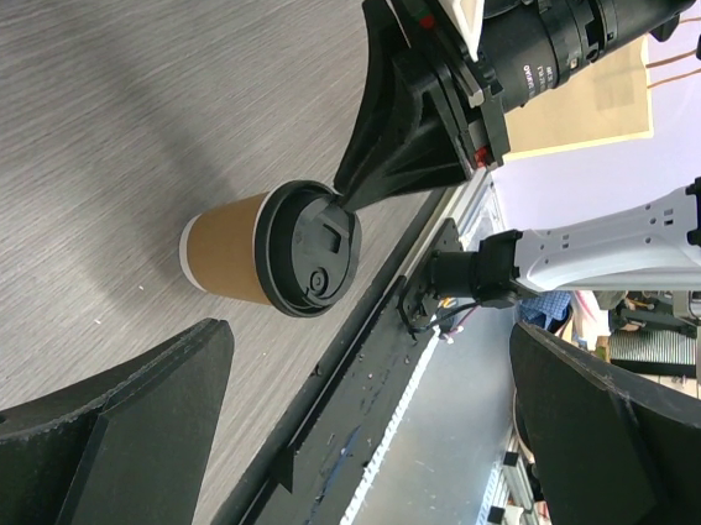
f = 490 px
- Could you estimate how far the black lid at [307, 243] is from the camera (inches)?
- 11.6 in or so.
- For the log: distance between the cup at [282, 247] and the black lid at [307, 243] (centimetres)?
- Roughly 1.7 cm.
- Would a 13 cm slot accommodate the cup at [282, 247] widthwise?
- Yes
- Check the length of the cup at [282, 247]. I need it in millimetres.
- My estimate is 117 mm.
